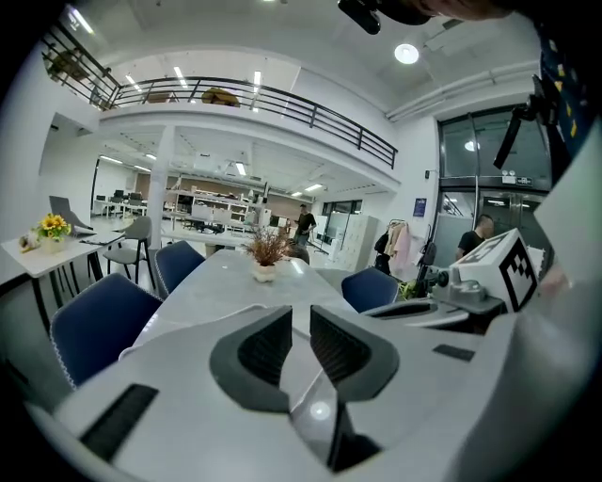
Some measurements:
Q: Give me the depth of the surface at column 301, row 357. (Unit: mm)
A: 270
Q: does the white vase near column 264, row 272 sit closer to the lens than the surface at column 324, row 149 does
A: yes
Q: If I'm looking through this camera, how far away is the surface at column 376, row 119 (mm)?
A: 3064
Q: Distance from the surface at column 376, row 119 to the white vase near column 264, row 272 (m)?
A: 4.925
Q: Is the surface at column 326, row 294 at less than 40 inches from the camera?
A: yes
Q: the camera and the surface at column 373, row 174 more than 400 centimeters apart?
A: no
